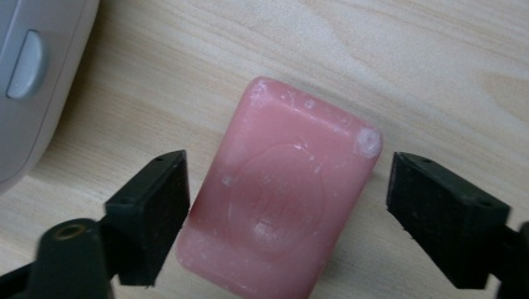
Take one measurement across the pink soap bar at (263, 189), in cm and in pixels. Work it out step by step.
Physical span ≈ 5.0 cm
Endpoints: (212, 165), (342, 226)
Span in the image = √((342 − 212)² + (226 − 165)²) = 144 px
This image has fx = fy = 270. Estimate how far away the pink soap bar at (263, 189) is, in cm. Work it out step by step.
Depth = focal length × physical span ÷ span in the image = 270 × 5.0 ÷ 144 = 9.4 cm
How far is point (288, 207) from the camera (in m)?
0.09
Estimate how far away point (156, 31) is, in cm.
12.2
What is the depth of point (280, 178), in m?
0.09
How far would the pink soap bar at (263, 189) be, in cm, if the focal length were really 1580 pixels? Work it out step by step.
Depth = focal length × physical span ÷ span in the image = 1580 × 5.0 ÷ 144 = 54.9 cm
